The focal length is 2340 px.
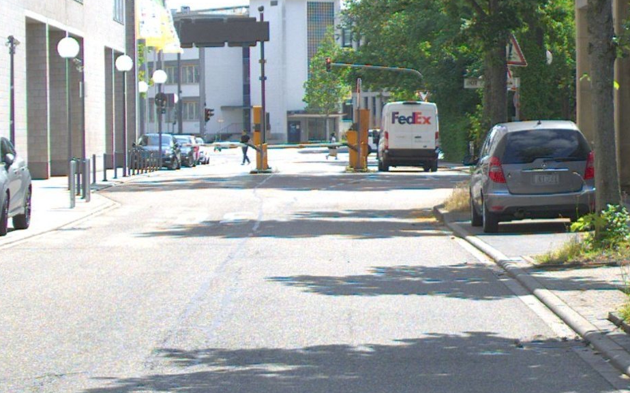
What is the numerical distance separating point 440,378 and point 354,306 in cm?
548

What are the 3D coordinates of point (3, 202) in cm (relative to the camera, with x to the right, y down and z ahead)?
(-455, 9, 3423)

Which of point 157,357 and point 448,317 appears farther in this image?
point 448,317

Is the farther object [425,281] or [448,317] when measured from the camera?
[425,281]

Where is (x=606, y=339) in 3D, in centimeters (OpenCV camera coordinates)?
(211, 103, 1687)

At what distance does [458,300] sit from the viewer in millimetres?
20629

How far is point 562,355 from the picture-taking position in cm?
1614

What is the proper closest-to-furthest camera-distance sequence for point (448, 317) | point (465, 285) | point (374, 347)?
point (374, 347) < point (448, 317) < point (465, 285)

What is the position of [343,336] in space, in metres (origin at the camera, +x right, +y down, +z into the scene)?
(0.22, 1.04, 17.50)

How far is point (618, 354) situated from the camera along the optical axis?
52.9ft

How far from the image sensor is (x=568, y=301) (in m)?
20.5

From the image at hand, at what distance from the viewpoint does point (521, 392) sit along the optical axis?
13881 millimetres

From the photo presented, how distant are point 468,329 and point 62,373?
13.3 ft

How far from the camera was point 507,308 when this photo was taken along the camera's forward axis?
2014cm

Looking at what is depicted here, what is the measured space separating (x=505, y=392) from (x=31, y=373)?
321 centimetres

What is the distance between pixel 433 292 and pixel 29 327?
4.83m

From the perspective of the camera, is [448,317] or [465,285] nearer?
[448,317]

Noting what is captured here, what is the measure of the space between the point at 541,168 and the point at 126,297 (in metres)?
13.0

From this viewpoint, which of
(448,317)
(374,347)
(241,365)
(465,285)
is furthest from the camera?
(465,285)

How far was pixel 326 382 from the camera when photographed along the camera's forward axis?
14.5 m

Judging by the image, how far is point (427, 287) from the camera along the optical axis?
22345 millimetres

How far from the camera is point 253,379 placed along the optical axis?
14618 mm

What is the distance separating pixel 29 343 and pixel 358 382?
11.8 feet
